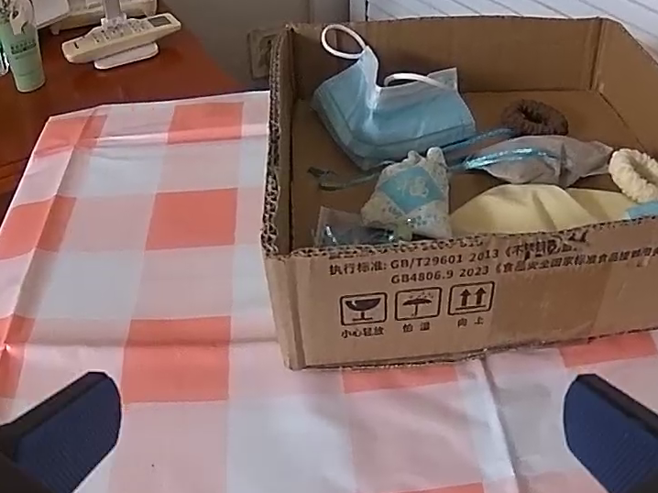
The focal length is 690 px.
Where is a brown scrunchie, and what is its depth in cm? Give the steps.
Position in the image: (539, 116)
Opposite edges: (500, 118), (564, 116)
Size in pixels = sqrt((564 - 500)^2 + (118 - 116)^2) = 64 px
Real size ≈ 4.4 cm
Distance = focal length * real size / size in pixels = 690 * 4.4 / 64 = 47.4 cm
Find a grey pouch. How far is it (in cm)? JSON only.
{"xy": [543, 162], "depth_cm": 38.5}
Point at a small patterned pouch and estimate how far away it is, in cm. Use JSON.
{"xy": [412, 194], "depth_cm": 35.5}
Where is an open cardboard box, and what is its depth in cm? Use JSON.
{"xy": [516, 286], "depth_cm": 29.7}
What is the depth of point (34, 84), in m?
0.68
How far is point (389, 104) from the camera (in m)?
0.41
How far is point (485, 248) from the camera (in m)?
0.28
